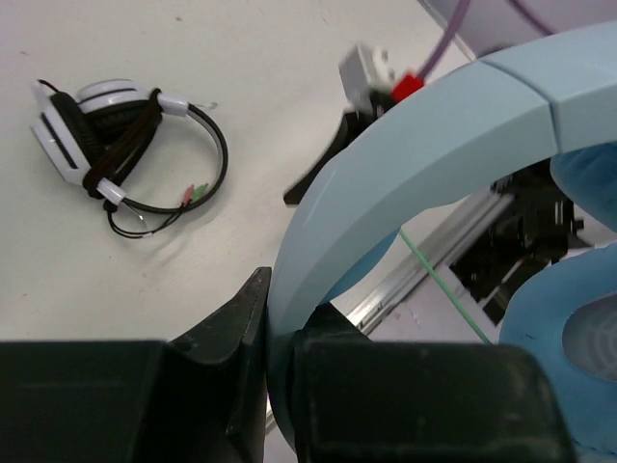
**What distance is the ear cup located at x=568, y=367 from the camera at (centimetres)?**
About 15.7 centimetres from the camera.

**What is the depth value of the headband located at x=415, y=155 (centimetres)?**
Roughly 6.9 centimetres.

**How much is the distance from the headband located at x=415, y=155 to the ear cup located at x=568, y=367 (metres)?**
They're about 0.144 metres apart.

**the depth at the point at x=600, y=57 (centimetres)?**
Looks like 6.3 centimetres.

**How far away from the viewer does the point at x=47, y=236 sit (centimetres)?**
43.8 centimetres.

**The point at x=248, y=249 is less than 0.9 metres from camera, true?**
Yes.

